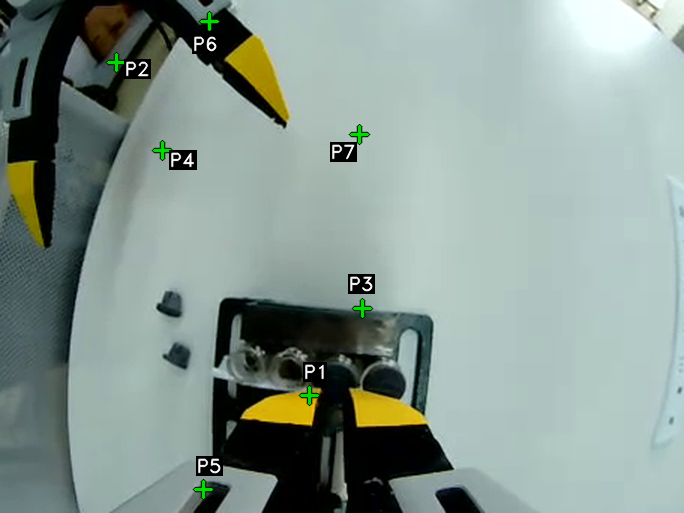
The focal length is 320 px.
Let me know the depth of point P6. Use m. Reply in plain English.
It's about 0.111 m away.
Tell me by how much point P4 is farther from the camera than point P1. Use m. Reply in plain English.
Point P4 sits 0.125 m further back.
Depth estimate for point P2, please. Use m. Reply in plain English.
Looks like 0.967 m.
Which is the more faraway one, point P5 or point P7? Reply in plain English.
My answer is point P7.
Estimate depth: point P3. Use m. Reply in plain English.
0.200 m.
